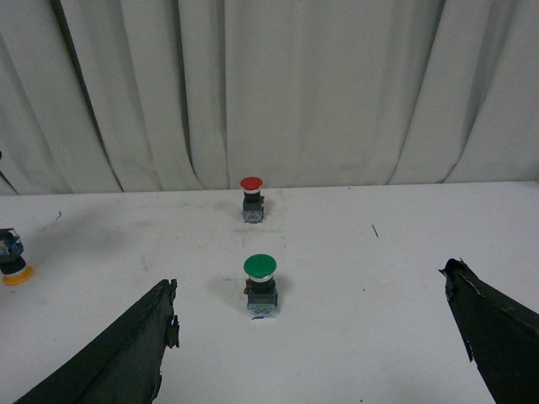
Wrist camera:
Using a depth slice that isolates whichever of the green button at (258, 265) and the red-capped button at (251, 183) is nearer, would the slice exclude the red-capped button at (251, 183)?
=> yes
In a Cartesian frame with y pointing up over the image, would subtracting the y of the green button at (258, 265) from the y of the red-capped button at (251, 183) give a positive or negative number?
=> positive
